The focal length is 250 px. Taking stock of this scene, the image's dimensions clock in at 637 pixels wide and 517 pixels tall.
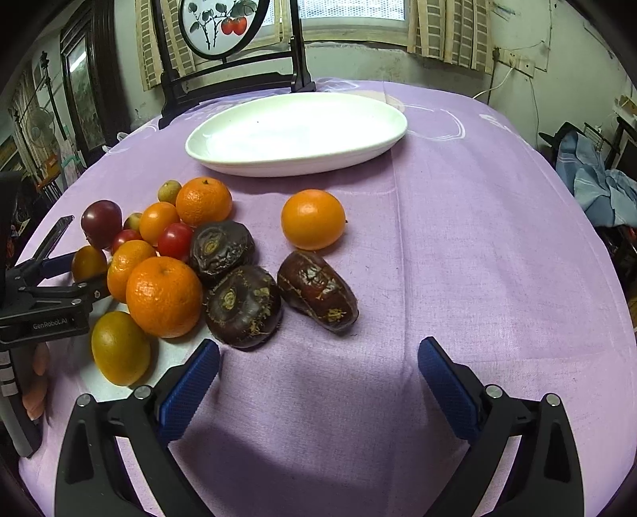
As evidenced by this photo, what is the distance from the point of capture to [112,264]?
114mm

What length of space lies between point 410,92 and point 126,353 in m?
0.563

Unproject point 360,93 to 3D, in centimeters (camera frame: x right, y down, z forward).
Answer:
(7.5, -32.7, 36.0)

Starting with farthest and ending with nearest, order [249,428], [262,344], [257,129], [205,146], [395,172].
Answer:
[257,129]
[205,146]
[395,172]
[262,344]
[249,428]

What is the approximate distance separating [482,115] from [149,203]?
1.803 feet

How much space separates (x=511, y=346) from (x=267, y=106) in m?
0.403

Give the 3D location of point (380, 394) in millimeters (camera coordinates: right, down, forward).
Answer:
(28, 56, 100)

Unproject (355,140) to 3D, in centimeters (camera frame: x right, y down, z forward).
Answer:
(4.0, -14.7, 24.6)

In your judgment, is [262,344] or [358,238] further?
[358,238]

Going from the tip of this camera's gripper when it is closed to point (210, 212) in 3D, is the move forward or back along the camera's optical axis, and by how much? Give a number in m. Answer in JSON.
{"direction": "forward", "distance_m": 0.029}

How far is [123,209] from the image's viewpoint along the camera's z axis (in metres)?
0.211

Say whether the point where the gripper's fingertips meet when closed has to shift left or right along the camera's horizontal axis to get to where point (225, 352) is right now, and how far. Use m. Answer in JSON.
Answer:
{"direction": "left", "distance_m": 0.050}

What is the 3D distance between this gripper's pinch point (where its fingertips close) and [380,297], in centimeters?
3.9

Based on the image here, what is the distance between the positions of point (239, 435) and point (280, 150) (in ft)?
0.829

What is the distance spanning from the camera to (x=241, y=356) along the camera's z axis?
0.379 ft

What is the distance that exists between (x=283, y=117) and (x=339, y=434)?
0.373 meters

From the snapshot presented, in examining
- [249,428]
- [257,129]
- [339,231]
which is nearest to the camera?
[249,428]

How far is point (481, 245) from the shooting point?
0.470 feet

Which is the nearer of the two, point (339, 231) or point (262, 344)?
point (262, 344)

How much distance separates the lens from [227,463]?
3.19 inches

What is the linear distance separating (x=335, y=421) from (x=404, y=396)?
3.4 cm

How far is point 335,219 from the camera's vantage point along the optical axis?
0.451ft

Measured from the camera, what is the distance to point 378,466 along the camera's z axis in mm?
79

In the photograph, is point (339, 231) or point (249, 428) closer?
point (249, 428)

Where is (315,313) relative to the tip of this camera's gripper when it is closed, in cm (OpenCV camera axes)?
(-0.3, -2.0, -3.1)

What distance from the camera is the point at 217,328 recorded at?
109mm

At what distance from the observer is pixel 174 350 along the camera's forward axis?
117 millimetres
